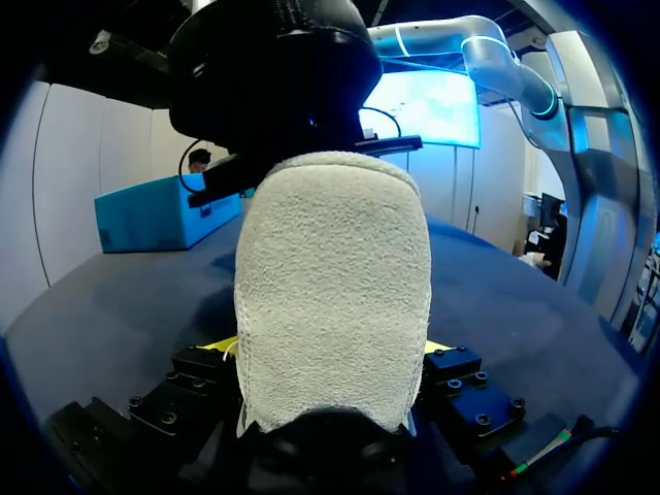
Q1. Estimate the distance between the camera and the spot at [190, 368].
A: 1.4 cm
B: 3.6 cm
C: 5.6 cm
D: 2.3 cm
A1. C

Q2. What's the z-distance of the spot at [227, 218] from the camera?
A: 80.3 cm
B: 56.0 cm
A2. B

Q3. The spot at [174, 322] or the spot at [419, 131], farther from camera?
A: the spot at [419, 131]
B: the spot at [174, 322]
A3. A

